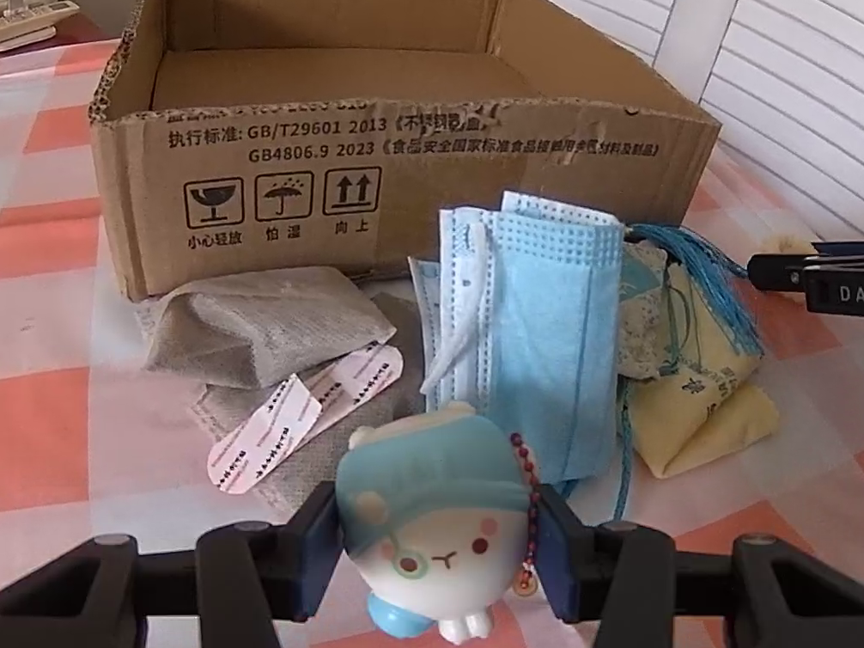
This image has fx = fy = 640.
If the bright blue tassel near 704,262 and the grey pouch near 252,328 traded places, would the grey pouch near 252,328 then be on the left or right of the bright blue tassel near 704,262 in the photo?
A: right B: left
A

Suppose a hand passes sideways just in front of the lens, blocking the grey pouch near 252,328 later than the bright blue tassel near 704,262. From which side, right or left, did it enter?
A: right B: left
A

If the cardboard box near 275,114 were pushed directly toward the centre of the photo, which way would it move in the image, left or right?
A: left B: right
B

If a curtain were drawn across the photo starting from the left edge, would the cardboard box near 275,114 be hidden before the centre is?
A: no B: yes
B

